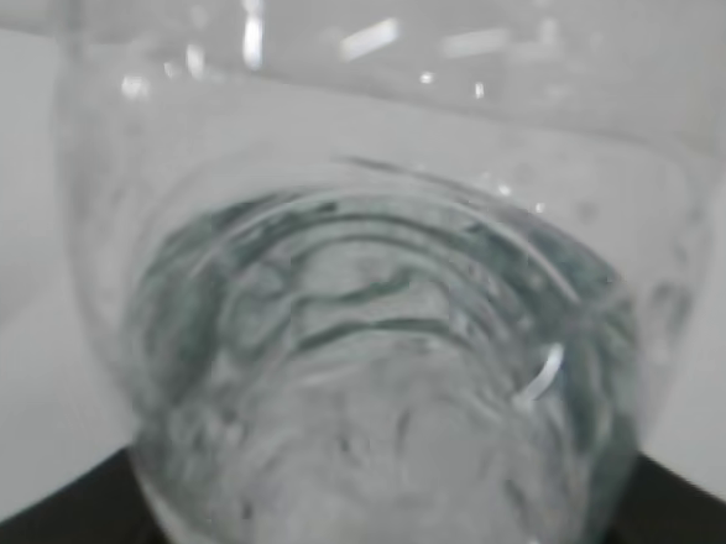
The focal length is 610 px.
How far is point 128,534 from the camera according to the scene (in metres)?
0.064

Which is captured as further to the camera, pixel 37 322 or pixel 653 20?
pixel 653 20

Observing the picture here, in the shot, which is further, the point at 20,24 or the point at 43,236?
the point at 20,24

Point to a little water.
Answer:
[384, 435]

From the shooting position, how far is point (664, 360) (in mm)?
275

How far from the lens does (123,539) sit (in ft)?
0.207

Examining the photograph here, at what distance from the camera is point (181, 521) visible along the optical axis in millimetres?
77

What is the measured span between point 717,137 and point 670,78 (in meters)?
0.058

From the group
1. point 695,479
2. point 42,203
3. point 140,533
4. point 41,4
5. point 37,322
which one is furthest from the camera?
point 41,4

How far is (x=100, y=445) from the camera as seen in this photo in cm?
24.3

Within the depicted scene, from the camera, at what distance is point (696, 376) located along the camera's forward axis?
0.886 feet

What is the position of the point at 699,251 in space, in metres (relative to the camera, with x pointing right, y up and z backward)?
(0.185, 0.011, -0.334)

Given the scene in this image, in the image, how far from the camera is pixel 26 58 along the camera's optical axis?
20.93 inches

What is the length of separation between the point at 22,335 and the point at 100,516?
0.254 metres

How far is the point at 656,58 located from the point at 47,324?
1.273 ft

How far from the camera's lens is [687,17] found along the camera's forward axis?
1.221 feet

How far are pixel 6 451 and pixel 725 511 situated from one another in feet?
0.820

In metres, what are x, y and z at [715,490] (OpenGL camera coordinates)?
(0.130, -0.081, -0.229)
